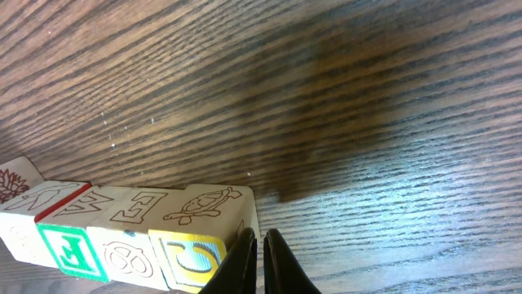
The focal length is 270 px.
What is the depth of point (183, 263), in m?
0.09
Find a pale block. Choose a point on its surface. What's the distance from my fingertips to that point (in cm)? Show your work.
Where the fingertips would meet: at (258, 243), depth ≈ 9.5 cm
Pale block: at (62, 227), depth ≈ 10.6 cm
Forward = object depth - fingertip depth = 10.6 - 9.5 = 1.1 cm
Right of the fingertips ≈ -7.9 cm
Down from the fingertips ≈ -0.2 cm
Straight-line distance = √(forward² + right² + down²) = √(1.1² + (-7.9)² + (-0.2)²) = 8.0 cm
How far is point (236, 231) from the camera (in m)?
0.09
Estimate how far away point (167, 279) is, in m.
0.10
